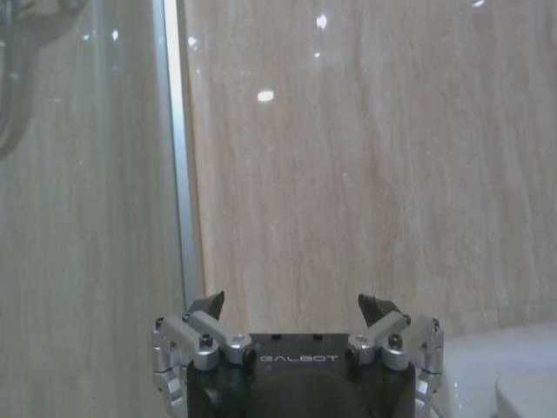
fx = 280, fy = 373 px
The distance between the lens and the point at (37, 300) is 522 millimetres.
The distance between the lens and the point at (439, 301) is 541 millimetres.
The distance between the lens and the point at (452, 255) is 550 millimetres.
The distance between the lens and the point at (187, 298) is 489 millimetres.
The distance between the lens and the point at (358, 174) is 567 millimetres.
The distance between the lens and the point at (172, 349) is 140 millimetres.
